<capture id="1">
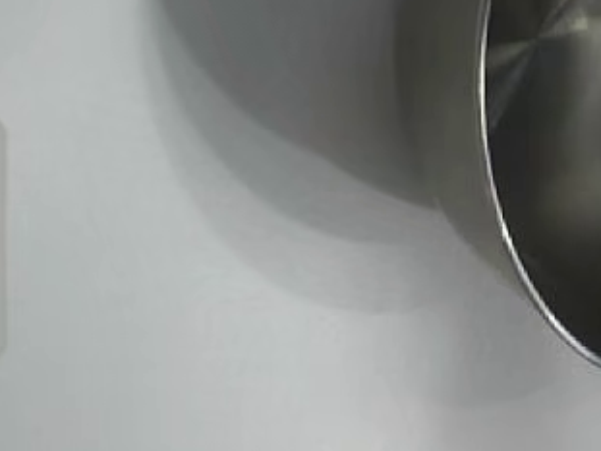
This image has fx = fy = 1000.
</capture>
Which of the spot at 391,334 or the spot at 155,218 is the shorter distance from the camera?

the spot at 155,218

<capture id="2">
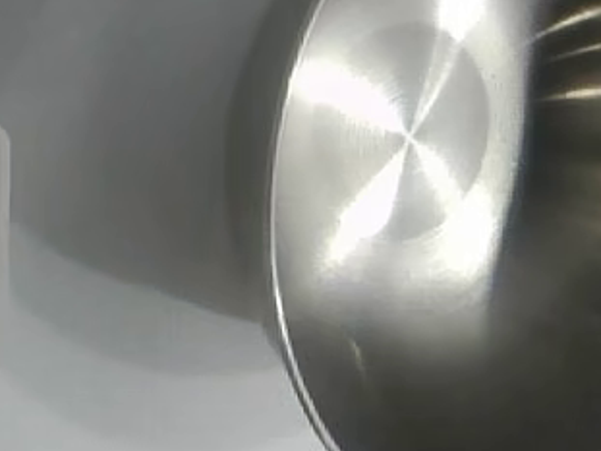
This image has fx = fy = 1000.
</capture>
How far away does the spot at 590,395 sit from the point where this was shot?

0.320 m

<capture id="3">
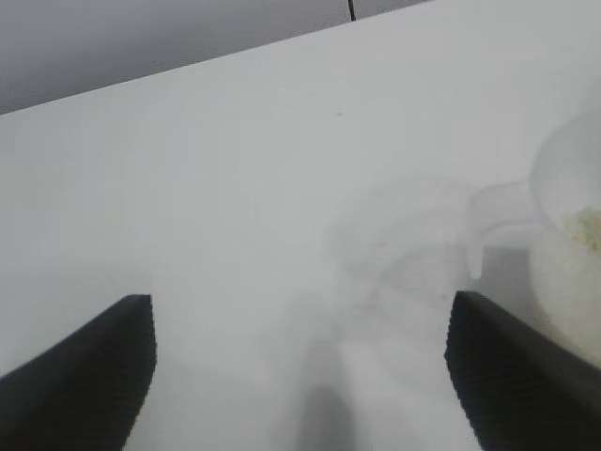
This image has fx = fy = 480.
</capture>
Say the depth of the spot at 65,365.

0.085 m

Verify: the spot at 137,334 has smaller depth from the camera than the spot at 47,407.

no

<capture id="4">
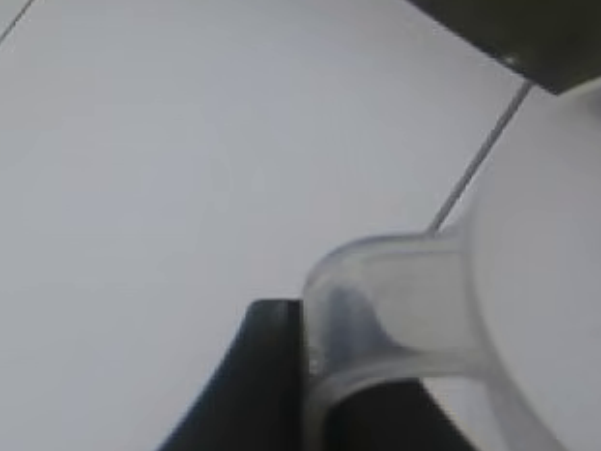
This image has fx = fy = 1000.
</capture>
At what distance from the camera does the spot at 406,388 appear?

0.098 m

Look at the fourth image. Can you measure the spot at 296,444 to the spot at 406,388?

0.014 m

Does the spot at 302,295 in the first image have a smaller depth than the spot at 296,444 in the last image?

no

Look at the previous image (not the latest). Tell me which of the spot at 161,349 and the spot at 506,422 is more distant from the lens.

the spot at 161,349

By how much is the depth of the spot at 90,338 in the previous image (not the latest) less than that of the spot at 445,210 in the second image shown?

0.259 m

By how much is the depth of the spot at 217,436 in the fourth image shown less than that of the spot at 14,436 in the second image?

0.226 m

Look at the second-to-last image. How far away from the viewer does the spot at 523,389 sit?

0.088 m

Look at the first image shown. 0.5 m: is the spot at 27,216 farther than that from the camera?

no

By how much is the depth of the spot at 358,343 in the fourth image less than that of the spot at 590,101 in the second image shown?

0.238 m

